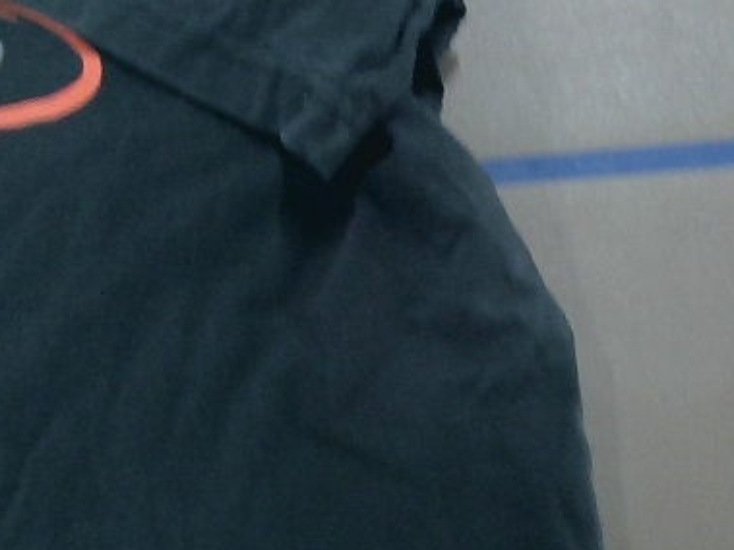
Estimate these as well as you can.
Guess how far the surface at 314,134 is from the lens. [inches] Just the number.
11.8
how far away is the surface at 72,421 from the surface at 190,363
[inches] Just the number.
1.5
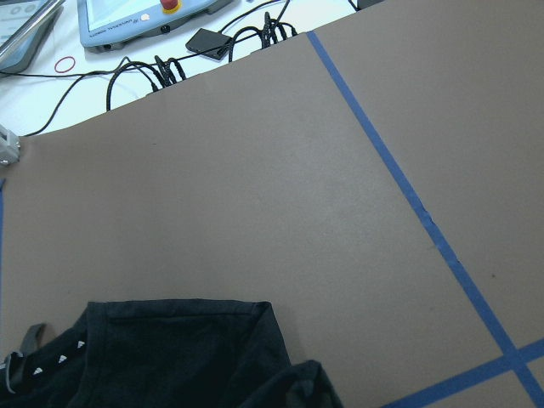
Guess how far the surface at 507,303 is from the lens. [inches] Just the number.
11.7
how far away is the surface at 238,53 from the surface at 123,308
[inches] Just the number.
17.5
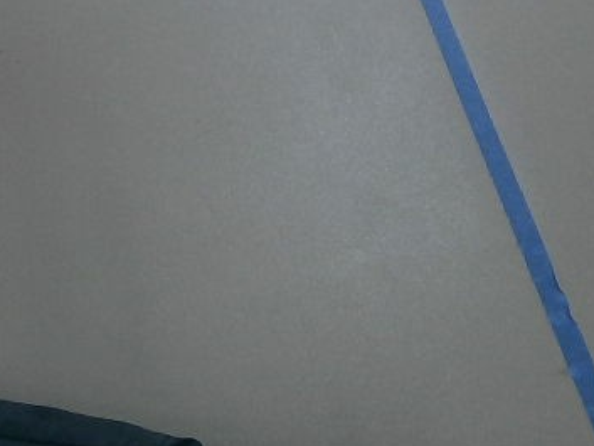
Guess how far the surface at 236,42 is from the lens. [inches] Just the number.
15.2
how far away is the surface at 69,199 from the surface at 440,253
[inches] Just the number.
6.6
